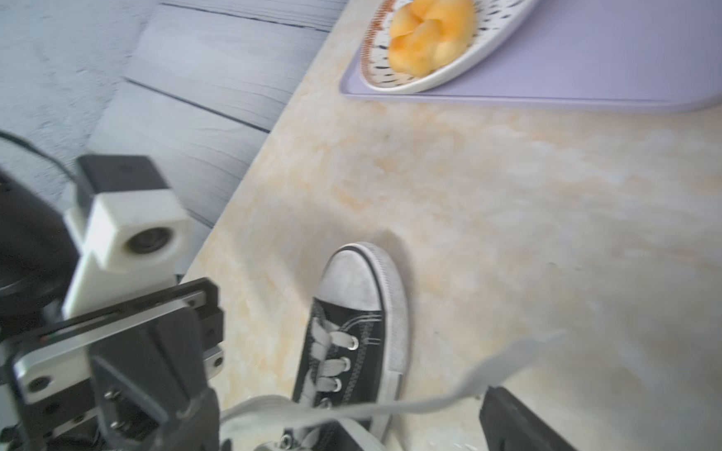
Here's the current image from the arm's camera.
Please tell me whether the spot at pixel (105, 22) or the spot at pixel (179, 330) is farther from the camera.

The spot at pixel (105, 22)

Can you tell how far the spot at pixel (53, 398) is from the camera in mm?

124 mm

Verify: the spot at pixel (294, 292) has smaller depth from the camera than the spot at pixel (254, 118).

Yep

